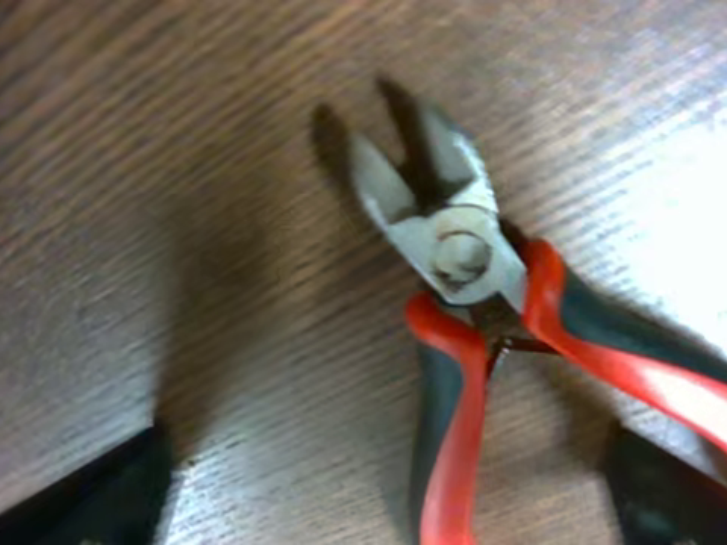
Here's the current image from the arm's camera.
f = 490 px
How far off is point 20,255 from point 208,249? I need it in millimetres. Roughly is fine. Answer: 32 millimetres
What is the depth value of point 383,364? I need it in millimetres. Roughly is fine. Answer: 88 millimetres
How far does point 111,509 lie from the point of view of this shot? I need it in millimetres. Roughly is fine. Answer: 76 millimetres
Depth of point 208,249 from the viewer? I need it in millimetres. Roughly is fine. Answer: 81 millimetres
